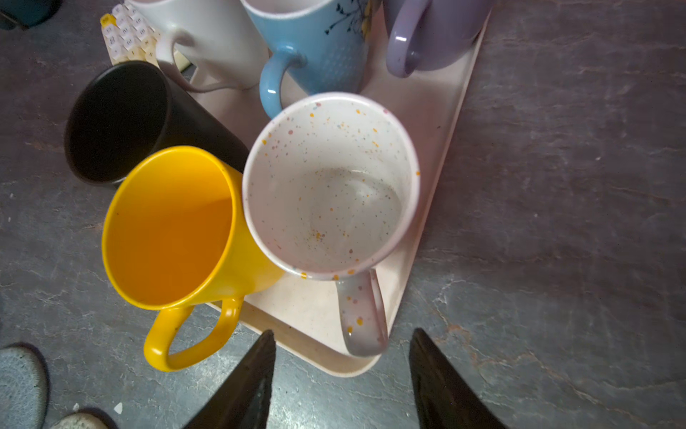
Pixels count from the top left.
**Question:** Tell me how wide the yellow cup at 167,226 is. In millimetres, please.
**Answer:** 76 mm

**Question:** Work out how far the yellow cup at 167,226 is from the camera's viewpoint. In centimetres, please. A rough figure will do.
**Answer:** 16 cm

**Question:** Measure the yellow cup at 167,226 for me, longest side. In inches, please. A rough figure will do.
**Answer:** 5 in

